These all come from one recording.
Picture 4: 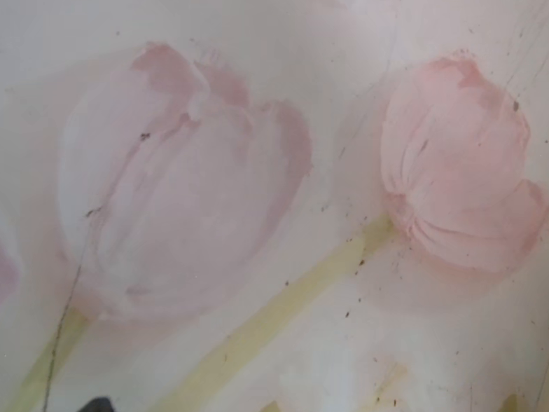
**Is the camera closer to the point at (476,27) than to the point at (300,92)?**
nope

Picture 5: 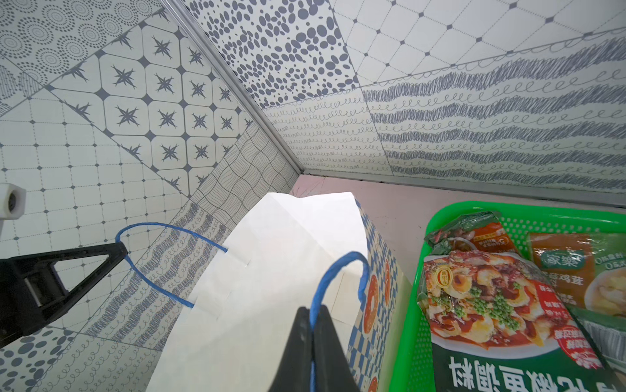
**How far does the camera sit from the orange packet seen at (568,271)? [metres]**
approx. 0.309 meters

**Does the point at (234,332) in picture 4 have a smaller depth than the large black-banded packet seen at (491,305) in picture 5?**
yep

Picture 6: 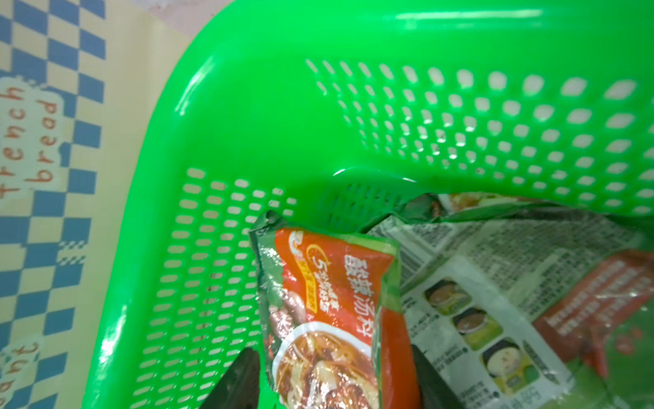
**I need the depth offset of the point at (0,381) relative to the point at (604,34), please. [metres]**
approx. 0.078 meters

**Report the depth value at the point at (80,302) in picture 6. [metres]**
approx. 0.144 meters

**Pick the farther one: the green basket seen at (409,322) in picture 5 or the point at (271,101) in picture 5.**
the point at (271,101) in picture 5

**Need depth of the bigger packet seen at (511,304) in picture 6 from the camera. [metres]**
approx. 0.116 meters

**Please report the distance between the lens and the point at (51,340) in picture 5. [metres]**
approx. 0.459 meters

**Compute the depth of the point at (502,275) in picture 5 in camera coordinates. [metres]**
approx. 0.292 meters

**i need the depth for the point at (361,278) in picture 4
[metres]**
approx. 0.201 meters

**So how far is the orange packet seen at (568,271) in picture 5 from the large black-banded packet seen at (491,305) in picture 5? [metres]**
approx. 0.144 meters

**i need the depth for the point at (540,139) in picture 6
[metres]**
approx. 0.079 meters

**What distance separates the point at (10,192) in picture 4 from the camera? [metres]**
approx. 0.167 meters

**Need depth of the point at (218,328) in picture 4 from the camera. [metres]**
approx. 0.181 meters

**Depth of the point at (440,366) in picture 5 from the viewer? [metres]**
approx. 0.259 meters

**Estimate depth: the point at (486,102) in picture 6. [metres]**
approx. 0.075 meters

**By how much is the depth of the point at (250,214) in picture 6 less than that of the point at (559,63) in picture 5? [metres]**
0.131 meters

